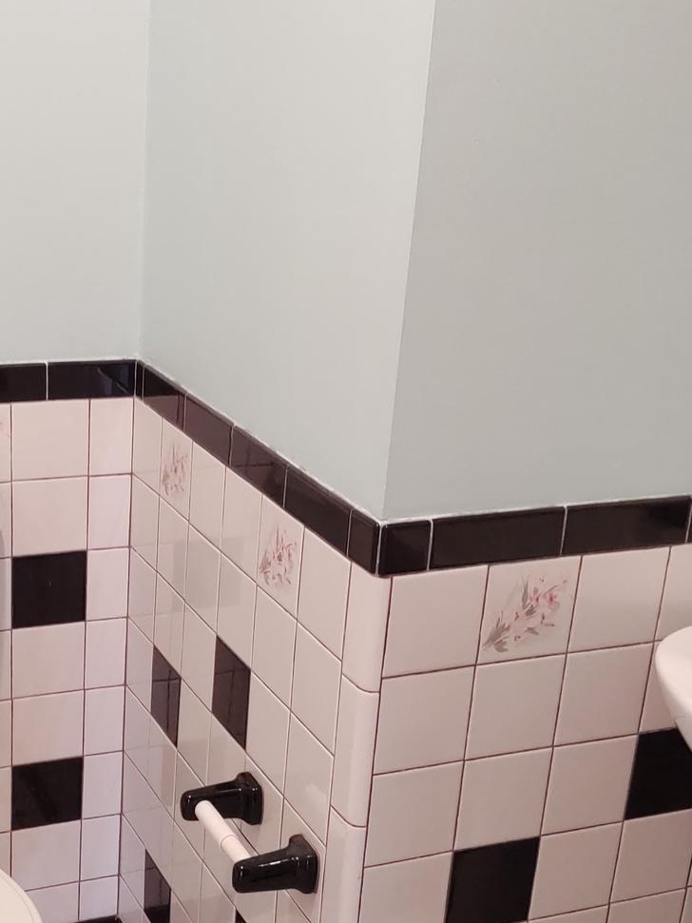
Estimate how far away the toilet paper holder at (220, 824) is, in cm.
171.8
